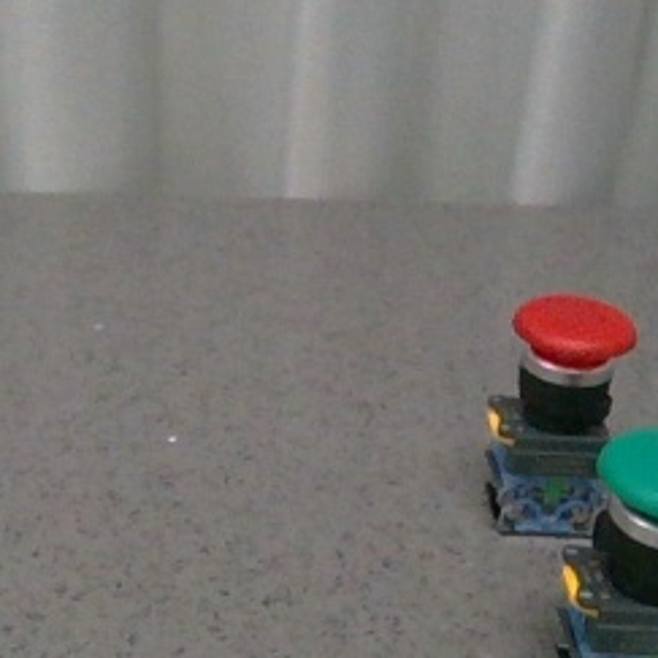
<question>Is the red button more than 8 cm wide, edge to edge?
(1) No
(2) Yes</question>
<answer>1</answer>
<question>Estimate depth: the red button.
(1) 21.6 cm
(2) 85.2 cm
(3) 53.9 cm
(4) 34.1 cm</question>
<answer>4</answer>
